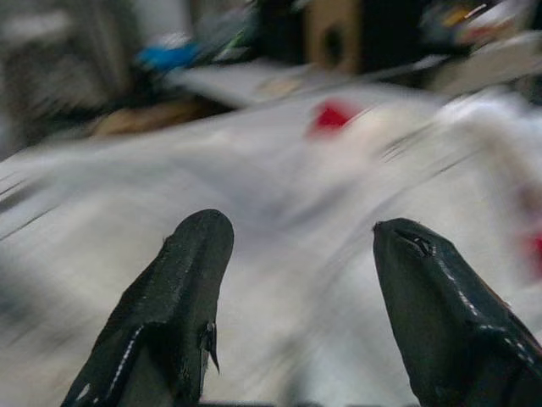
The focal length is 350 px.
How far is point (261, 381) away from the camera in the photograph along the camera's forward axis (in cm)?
19.1

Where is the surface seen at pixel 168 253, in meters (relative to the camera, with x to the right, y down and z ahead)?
(-0.023, 0.011, 0.074)

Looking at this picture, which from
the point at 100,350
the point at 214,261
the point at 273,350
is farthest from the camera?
the point at 273,350

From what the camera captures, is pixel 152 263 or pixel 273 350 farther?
pixel 273 350

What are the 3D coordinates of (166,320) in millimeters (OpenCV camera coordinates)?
(-19, 20, 59)

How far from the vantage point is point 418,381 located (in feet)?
0.254

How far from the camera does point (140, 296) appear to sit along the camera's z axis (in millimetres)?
63

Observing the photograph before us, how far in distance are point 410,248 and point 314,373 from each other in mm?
131

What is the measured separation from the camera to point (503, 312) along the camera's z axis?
0.203 feet

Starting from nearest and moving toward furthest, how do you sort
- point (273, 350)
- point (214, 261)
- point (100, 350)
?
point (100, 350), point (214, 261), point (273, 350)

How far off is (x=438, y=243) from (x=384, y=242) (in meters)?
0.020

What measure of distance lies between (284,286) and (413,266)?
0.134 m

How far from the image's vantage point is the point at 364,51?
943 mm

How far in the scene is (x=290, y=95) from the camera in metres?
0.898

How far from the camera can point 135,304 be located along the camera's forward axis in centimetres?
6.2

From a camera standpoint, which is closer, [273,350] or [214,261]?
[214,261]

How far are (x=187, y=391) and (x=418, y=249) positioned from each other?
0.057m

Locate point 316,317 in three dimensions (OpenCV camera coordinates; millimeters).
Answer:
(21, 61, 183)

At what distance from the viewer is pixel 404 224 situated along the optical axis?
0.089 meters

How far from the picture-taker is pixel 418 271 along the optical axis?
2.91 inches

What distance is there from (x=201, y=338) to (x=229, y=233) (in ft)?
0.121
